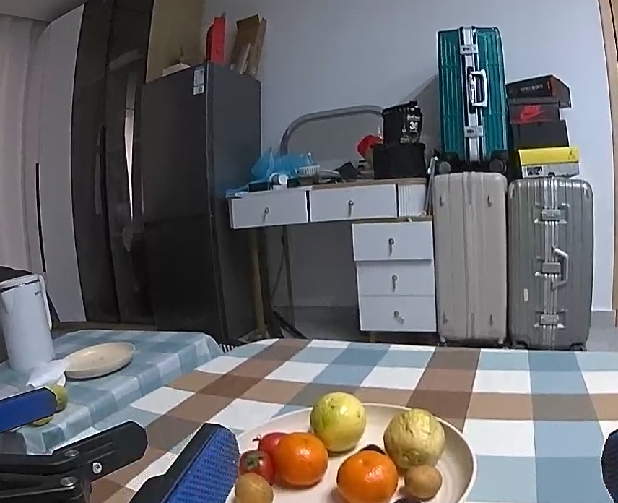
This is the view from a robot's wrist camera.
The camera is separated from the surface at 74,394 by 77 cm.
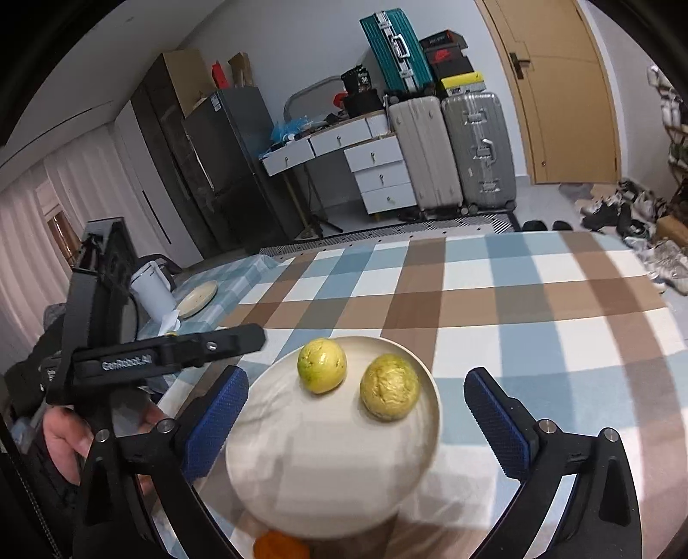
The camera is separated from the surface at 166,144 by 176 cm.
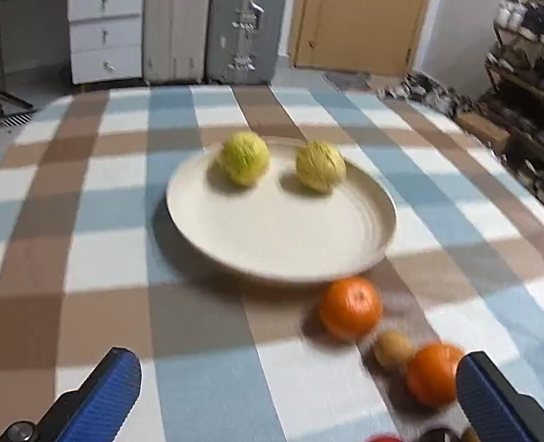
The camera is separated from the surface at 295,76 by 214 cm.
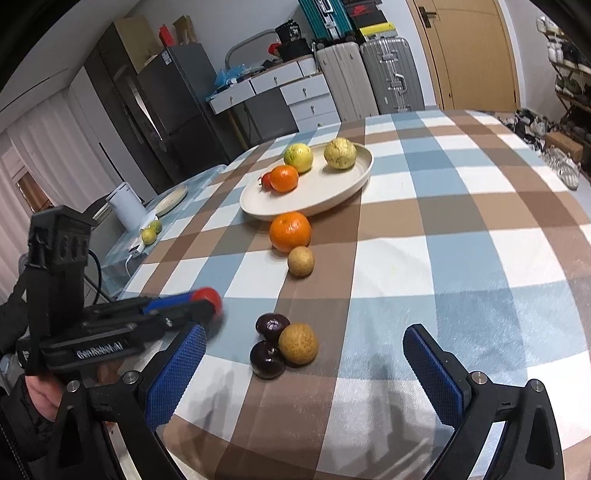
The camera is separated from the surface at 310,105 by 160 cm.
